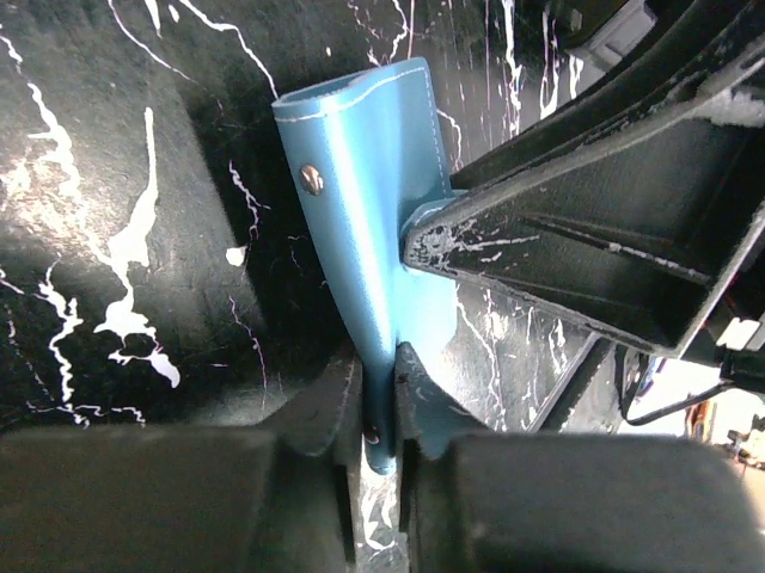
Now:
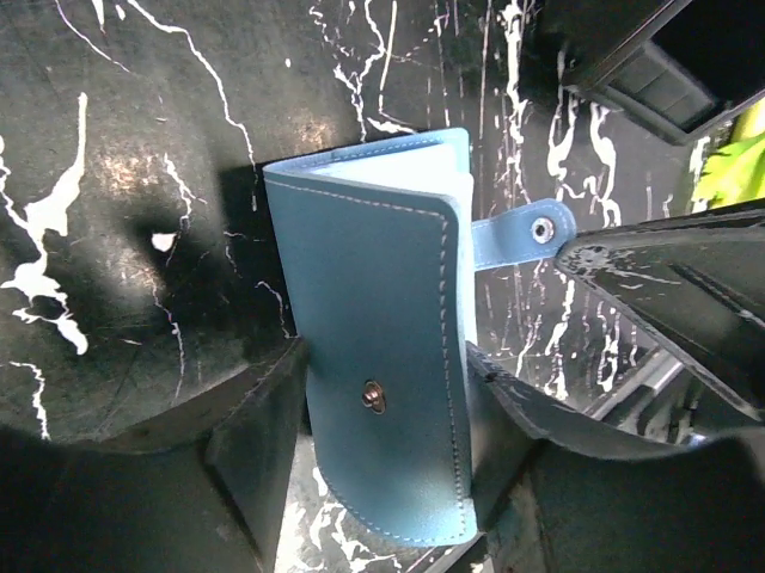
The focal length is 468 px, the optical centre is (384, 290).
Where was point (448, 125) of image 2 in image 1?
[464, 100]
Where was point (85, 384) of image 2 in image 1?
[182, 418]
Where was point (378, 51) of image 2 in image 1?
[402, 31]
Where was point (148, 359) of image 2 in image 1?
[235, 380]
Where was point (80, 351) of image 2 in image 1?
[174, 384]
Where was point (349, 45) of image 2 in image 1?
[378, 27]
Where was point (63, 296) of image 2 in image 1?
[153, 330]
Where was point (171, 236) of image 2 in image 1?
[243, 249]
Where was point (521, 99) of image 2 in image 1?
[517, 65]
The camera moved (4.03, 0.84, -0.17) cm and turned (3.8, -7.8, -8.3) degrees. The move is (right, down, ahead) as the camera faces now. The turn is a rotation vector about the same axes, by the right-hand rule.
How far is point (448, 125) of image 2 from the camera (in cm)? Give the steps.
In image 1: (464, 100)
Lens distortion: small
With the camera's turn undone = (464, 100) rotated by (-3.8, 7.8, 8.3) degrees = (554, 147)
Disparity in x = 554 - 448 = 106 px
Pixels from centre = 554 - 384 = 170 px
Depth = (focal length * move right - pixels from centre * move ahead) / disparity = (468 * 4.03 - 170 * (-0.17)) / 106 = (1886.04 - (-28.9)) / 106 = 1914.94 / 106 = 18.1 cm
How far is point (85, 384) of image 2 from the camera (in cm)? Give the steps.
In image 1: (182, 418)
Lens distortion: small
With the camera's turn undone = (182, 418) rotated by (-3.8, 7.8, 8.3) degrees = (233, 419)
Disparity in x = 233 - 85 = 148 px
Pixels from centre = 233 - 384 = -151 px
Depth = (focal length * move right - pixels from centre * move ahead) / disparity = (468 * 4.03 - (-151) * (-0.17)) / 148 = (1886.04 - 25.67) / 148 = 1860.37 / 148 = 12.6 cm
